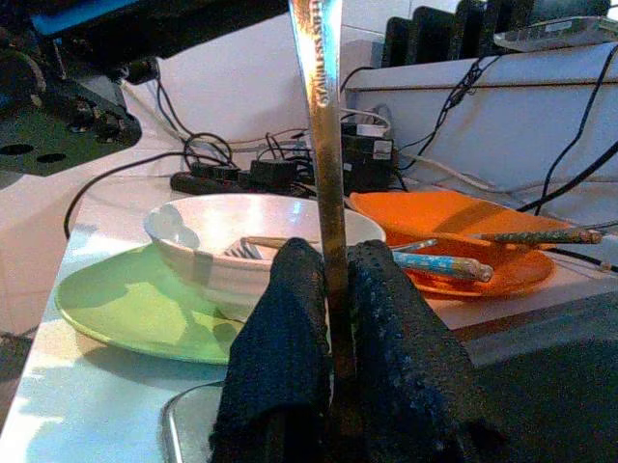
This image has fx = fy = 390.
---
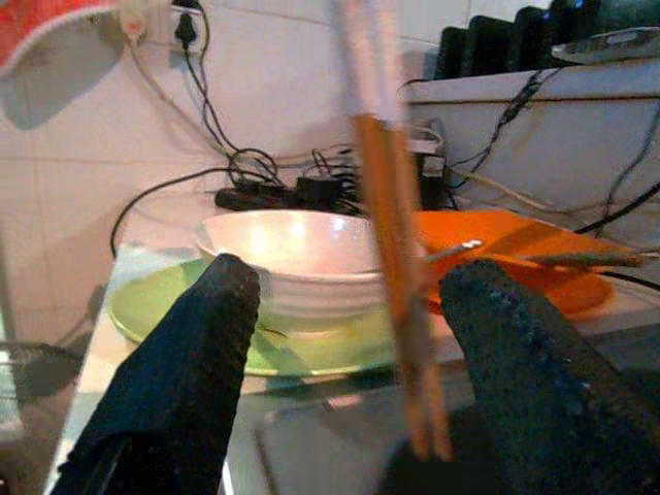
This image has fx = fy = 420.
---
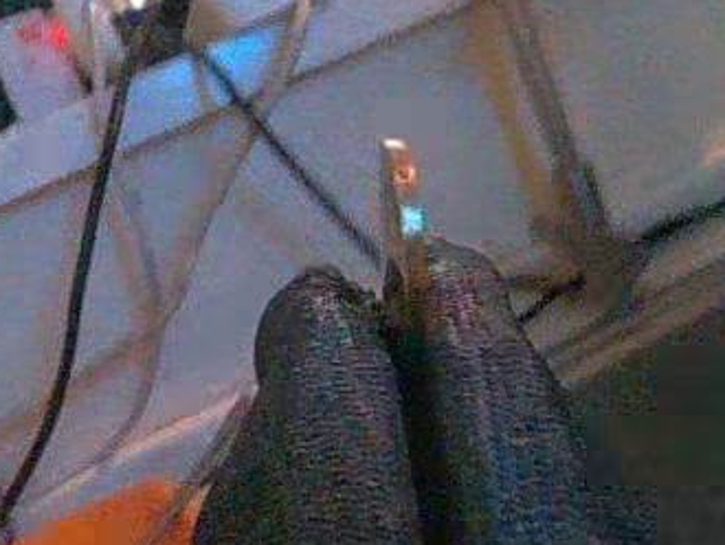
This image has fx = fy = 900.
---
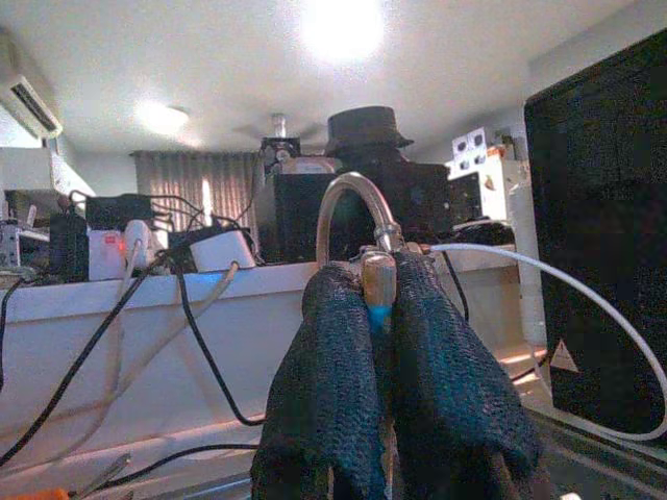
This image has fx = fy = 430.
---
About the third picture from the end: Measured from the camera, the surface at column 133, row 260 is 42.6 cm away.
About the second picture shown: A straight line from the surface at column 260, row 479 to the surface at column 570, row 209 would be 47.4 cm long.
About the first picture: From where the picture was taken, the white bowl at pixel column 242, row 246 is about 31.2 cm away.
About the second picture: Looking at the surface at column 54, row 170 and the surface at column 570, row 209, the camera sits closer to the surface at column 570, row 209.
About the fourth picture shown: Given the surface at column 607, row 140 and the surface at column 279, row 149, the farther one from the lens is the surface at column 279, row 149.
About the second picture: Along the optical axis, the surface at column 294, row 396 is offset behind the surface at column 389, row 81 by 11.8 cm.
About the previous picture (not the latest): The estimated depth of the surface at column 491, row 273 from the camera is 9.1 cm.
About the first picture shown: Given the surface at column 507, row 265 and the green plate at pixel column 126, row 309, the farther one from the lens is the surface at column 507, row 265.
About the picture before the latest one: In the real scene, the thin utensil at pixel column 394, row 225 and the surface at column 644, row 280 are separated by 47.1 cm, point to point.
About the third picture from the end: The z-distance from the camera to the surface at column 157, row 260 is 42.6 cm.
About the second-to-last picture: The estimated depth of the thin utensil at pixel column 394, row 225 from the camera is 9.8 cm.
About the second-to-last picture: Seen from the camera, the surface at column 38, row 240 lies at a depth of 45.4 cm.
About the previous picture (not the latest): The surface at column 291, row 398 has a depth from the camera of 7.1 cm.
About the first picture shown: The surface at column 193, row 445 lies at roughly 16.0 cm from the camera.
